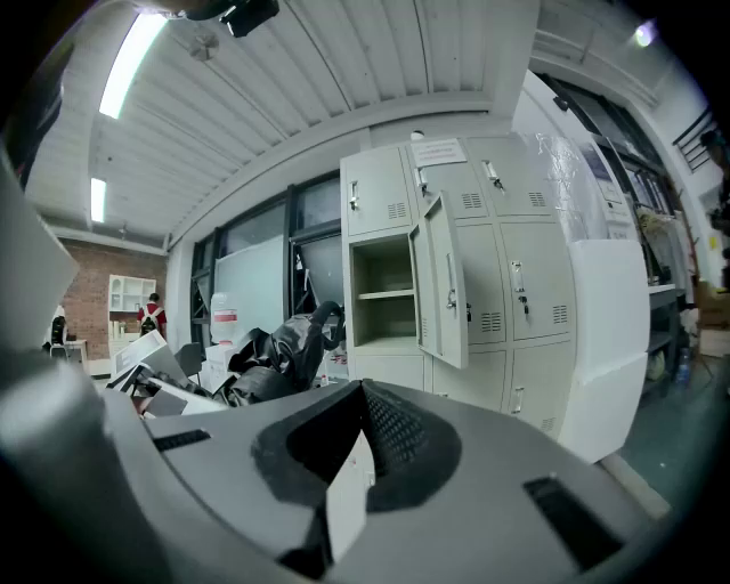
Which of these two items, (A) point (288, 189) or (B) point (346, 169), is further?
(A) point (288, 189)

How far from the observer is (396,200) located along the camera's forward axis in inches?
25.08

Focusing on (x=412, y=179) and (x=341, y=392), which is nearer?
(x=341, y=392)

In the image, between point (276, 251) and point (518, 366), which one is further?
point (276, 251)

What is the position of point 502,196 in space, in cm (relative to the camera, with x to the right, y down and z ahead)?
(52.3, -36.3, 50.6)

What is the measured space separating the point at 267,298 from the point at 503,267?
2.057 meters

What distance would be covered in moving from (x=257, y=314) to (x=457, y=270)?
2.124 m

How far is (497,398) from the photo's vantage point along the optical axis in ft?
1.473

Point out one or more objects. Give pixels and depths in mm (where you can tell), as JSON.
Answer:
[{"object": "person", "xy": [151, 310]}, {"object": "umbrella", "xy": [278, 354], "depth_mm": 151}]

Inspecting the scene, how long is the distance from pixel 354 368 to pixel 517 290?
25.66 inches

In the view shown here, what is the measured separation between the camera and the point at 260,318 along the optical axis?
1.811m

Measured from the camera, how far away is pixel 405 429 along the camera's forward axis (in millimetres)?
64

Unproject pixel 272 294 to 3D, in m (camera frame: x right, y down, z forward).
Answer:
(-1.038, 0.037, 1.777)

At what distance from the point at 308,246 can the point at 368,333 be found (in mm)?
1247

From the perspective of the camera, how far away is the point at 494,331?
489 mm

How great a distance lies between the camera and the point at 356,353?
2.060 ft

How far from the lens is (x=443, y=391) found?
0.515m

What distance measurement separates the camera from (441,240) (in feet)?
1.345
